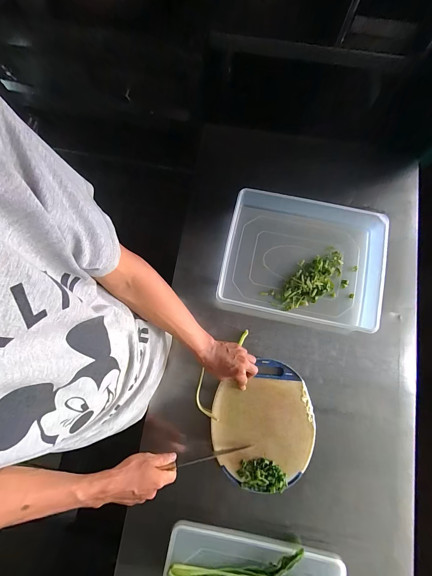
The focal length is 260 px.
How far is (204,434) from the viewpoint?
2.170 feet

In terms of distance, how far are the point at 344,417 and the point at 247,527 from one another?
31.5 cm

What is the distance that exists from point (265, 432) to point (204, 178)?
1135mm

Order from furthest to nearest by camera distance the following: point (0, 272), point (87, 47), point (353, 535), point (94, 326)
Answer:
1. point (87, 47)
2. point (353, 535)
3. point (94, 326)
4. point (0, 272)

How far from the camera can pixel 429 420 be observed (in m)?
0.90

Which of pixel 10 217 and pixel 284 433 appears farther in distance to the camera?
pixel 284 433

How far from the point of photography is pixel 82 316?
29.3 cm

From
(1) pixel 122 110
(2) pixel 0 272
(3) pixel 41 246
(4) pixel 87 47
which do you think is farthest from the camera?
(1) pixel 122 110

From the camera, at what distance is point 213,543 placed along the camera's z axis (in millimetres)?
545

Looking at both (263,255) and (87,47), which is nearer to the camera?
(263,255)

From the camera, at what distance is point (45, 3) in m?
0.82

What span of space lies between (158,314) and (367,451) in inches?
21.63

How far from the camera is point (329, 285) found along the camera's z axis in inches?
25.27

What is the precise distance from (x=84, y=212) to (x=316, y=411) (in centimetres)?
60.8

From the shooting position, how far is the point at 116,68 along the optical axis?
933 millimetres

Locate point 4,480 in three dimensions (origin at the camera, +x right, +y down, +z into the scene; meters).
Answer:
(-0.283, 0.256, 0.353)

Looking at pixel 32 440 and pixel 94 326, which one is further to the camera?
pixel 94 326

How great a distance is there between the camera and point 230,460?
0.57 meters

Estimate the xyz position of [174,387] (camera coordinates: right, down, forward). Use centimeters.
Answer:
(-11.3, 27.2, 72.5)

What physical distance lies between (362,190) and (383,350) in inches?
24.98

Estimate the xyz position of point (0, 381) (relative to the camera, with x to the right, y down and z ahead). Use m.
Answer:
(-0.170, 0.074, 0.209)

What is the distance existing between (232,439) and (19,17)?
138.6 centimetres

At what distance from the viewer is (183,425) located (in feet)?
2.23
